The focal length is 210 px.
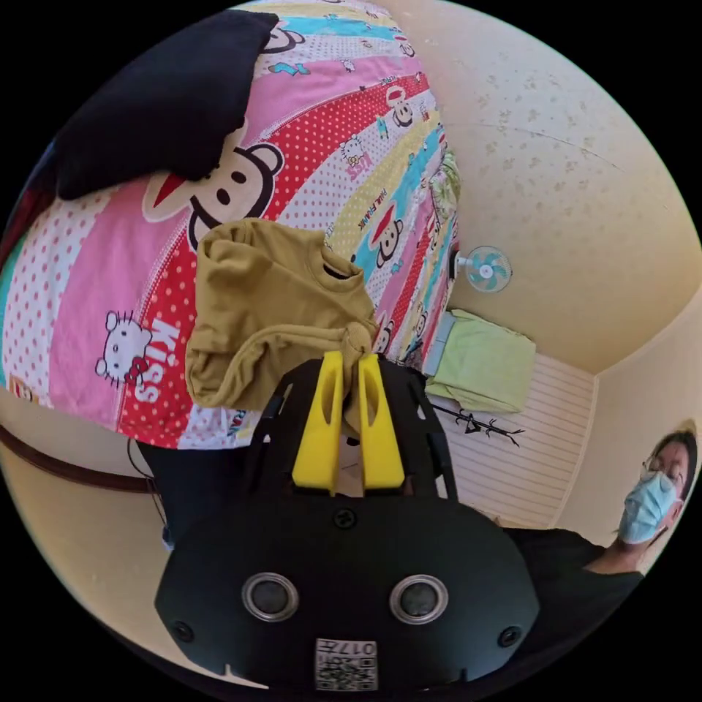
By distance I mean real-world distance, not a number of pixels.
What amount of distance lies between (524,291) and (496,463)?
2045 mm

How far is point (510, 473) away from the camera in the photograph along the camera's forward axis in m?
1.920

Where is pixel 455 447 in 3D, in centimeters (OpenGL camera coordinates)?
(125.6, -111.8, -226.6)

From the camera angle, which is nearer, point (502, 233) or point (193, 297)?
point (193, 297)

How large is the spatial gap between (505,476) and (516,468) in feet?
0.584

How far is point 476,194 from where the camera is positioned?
3.282 ft

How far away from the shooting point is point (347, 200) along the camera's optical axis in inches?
15.42

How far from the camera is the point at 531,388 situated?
6.927 feet

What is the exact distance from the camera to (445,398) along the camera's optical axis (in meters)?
2.449

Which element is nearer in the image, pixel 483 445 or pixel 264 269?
pixel 264 269

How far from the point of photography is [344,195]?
1.232ft

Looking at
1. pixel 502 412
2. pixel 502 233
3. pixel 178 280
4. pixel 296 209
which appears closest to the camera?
pixel 178 280

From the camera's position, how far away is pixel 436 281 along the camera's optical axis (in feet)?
3.915

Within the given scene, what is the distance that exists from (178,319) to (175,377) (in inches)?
3.13

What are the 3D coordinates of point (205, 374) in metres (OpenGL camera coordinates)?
(-0.204, -0.022, -0.238)

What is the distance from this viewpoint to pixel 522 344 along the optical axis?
211.5cm

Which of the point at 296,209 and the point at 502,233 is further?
the point at 502,233

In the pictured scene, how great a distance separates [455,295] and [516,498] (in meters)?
2.748

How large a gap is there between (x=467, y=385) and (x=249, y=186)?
8.307ft

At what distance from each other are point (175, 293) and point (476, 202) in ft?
5.643

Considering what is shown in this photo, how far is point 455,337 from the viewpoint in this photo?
2.354m

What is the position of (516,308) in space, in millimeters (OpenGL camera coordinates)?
(1785, 546, -1824)

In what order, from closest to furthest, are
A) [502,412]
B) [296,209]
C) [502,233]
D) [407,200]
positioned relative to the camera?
1. [296,209]
2. [407,200]
3. [502,233]
4. [502,412]
